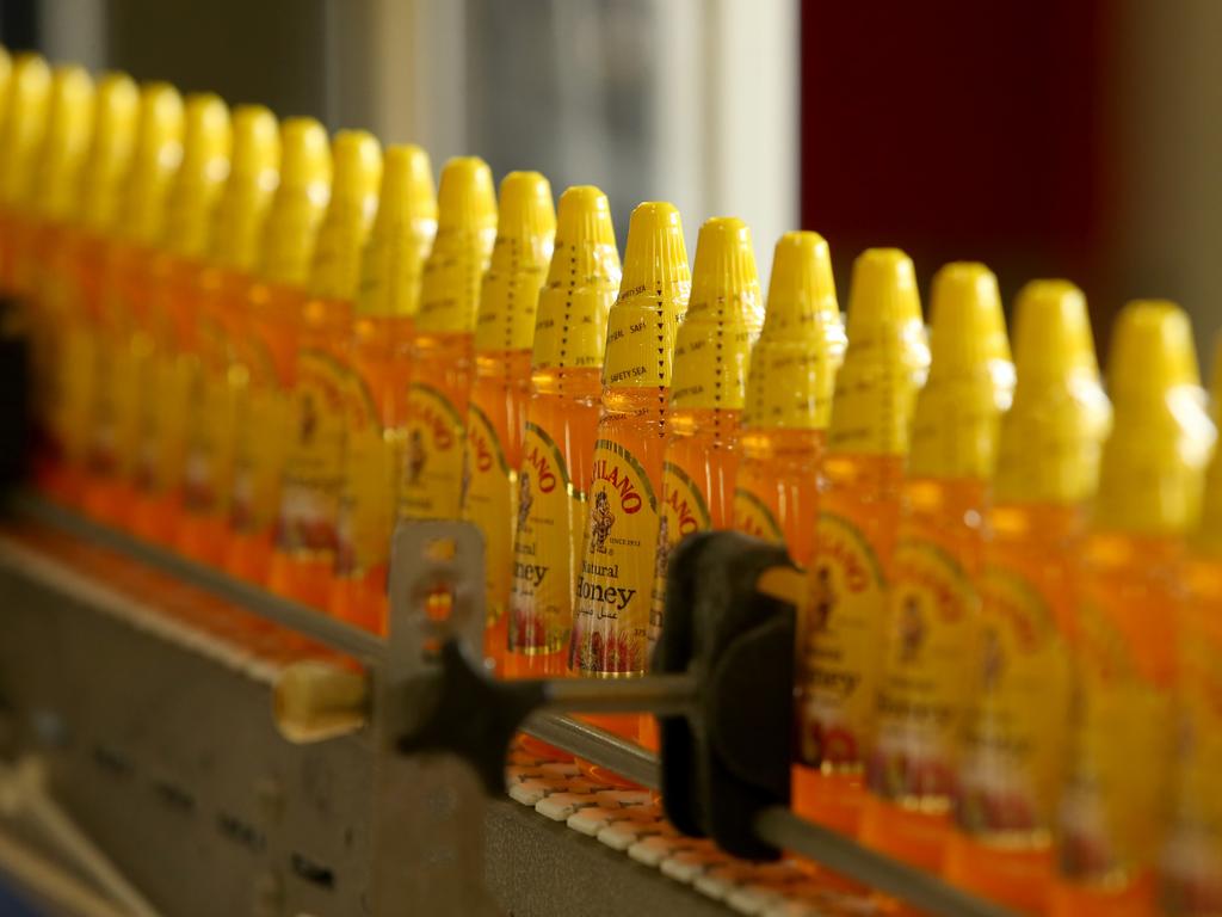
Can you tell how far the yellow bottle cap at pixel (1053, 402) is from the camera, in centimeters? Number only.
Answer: 80.7
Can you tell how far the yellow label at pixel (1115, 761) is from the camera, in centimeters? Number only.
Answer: 76.7
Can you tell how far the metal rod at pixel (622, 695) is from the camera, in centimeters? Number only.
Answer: 86.7
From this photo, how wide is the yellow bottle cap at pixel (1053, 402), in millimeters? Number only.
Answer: 29
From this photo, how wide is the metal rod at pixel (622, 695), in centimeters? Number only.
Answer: 1.0
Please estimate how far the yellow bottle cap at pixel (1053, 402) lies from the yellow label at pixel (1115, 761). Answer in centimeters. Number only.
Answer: 10.9
